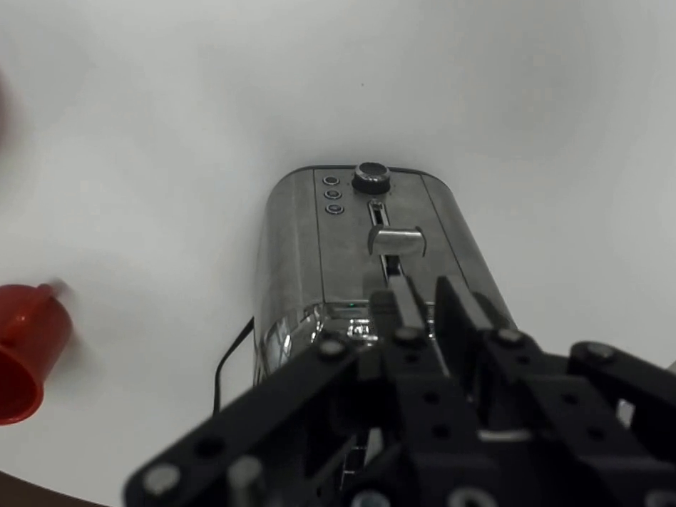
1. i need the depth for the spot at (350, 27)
36.6 centimetres.
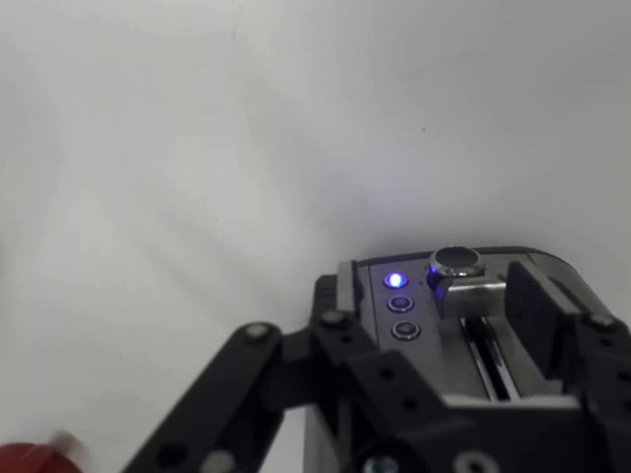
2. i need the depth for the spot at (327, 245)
28.1 centimetres.
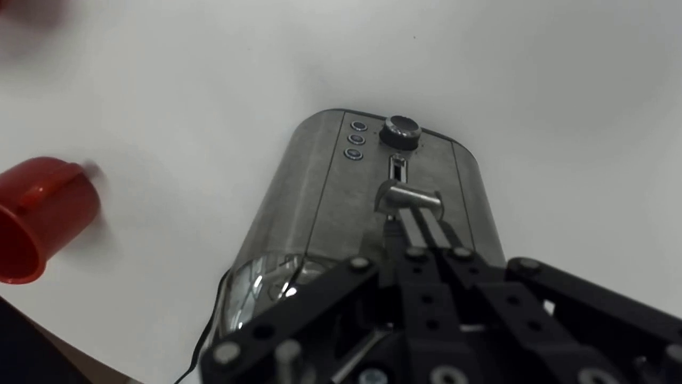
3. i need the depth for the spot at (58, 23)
30.8 centimetres.
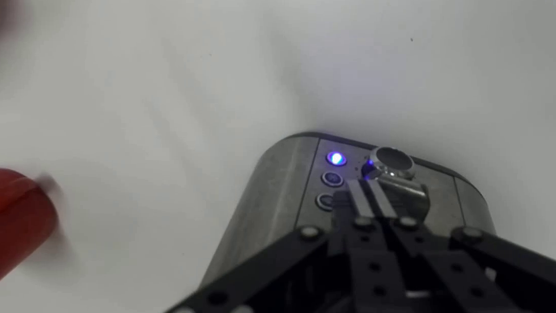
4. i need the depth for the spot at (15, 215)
31.3 centimetres.
